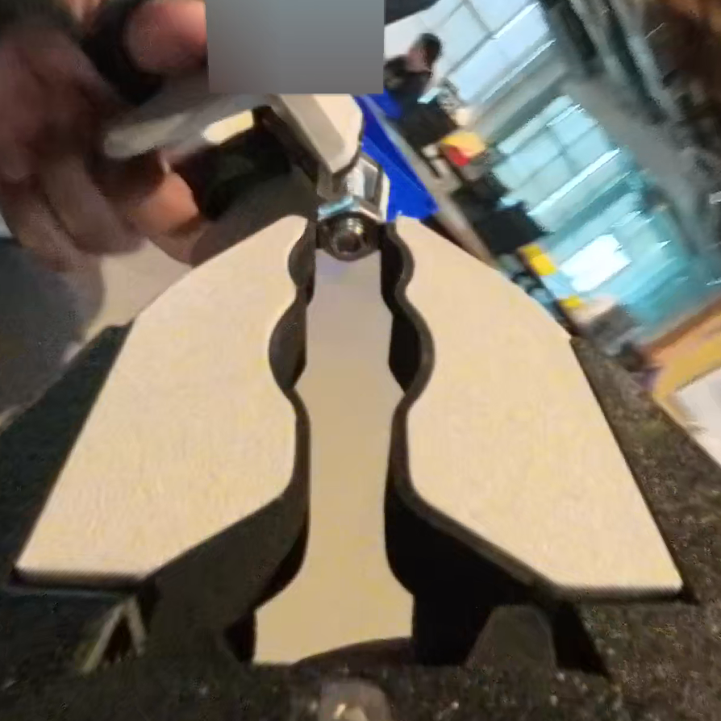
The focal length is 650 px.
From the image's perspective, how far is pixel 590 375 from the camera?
0.088 m

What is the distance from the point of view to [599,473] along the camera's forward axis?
2.96 inches

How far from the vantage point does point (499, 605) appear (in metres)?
0.070

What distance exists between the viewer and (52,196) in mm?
195

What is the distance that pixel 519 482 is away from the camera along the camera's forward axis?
0.074 m

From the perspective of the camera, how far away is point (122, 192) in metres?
0.191

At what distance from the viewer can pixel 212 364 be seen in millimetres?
87

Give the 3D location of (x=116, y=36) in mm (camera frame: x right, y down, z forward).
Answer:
(-66, -89, 163)

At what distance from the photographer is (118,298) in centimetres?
29.5

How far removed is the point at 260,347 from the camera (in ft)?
0.297

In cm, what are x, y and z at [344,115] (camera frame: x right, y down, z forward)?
(-0.4, -5.7, 14.0)
